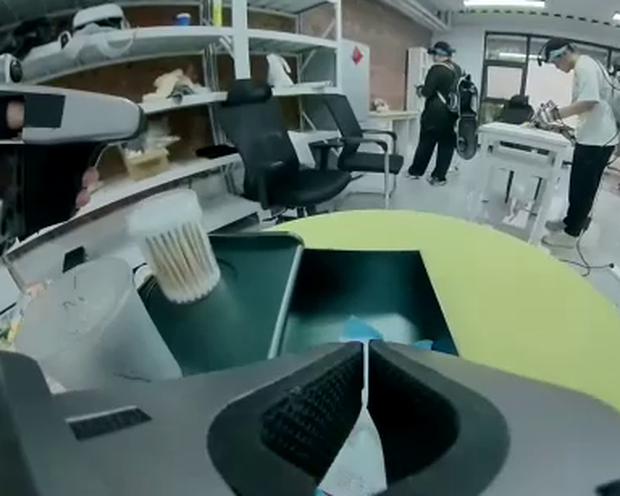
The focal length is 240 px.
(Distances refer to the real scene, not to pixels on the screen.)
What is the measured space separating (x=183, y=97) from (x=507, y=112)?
15.151 ft

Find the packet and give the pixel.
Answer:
(356, 464)

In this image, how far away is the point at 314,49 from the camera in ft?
6.737

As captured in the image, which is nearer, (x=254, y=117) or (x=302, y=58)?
(x=254, y=117)

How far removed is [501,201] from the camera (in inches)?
81.49

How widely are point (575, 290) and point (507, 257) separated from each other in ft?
0.407

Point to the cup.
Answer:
(86, 322)

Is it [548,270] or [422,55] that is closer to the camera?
[548,270]

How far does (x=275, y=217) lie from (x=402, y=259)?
2048 millimetres

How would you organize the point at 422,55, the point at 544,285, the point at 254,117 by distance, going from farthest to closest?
the point at 422,55 → the point at 254,117 → the point at 544,285

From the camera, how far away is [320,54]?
83.65 inches

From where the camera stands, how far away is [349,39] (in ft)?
9.226

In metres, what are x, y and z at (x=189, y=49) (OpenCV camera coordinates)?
(-1.097, -1.592, 1.653)

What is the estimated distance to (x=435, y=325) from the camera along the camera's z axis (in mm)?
222

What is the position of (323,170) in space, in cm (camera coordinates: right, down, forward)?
(8.7, -55.3, 170.6)

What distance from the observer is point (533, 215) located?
1757 mm

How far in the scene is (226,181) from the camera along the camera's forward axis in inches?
96.47

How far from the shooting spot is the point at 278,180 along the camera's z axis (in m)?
1.581

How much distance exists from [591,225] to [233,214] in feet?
11.350
